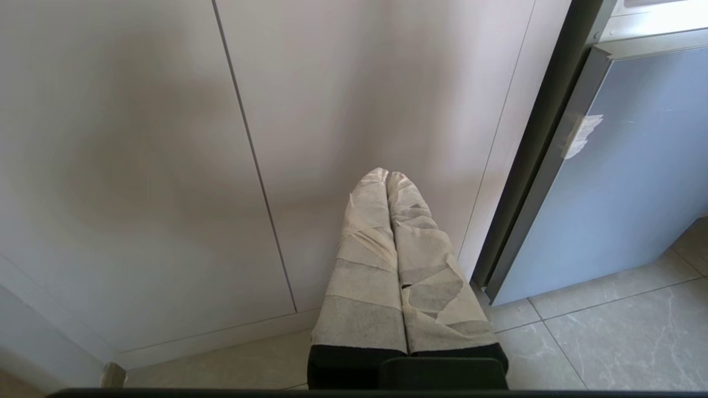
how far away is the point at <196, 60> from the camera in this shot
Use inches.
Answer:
Approximately 19 in.
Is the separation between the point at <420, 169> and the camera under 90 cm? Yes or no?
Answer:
yes
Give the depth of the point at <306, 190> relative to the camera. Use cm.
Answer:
That's 68 cm.
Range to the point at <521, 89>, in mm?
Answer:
It's about 648 mm away.
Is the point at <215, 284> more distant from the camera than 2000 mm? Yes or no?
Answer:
no
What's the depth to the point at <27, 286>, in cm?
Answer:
Looks like 65 cm.
